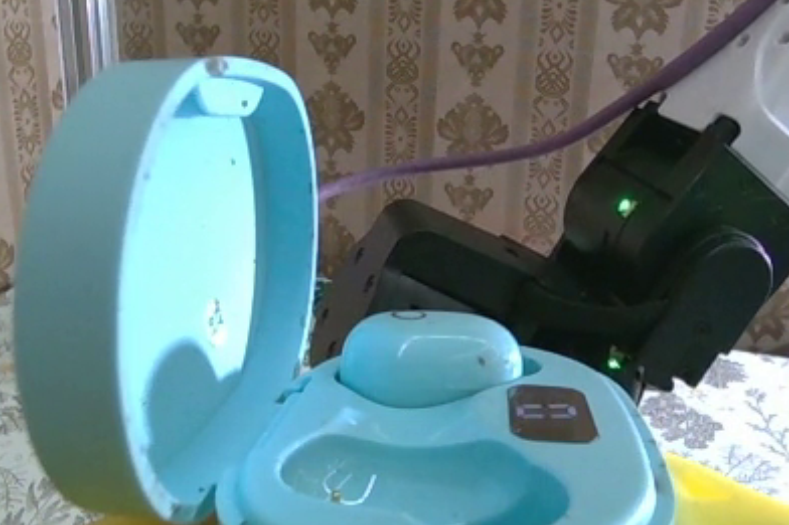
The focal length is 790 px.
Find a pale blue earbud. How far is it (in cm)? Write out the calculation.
Position in the image: (417, 357)
Opposite edges: (343, 359), (520, 359)
Span in the image = 520 - 343 = 177 px
Actual span: about 2.0 cm
Distance = focal length * actual span / span in the image = 790 * 2.0 / 177 = 8.9 cm
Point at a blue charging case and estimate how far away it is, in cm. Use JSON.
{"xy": [443, 505], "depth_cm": 6.7}
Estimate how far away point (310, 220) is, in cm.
10.3
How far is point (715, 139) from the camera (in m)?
0.264
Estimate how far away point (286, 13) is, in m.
0.751
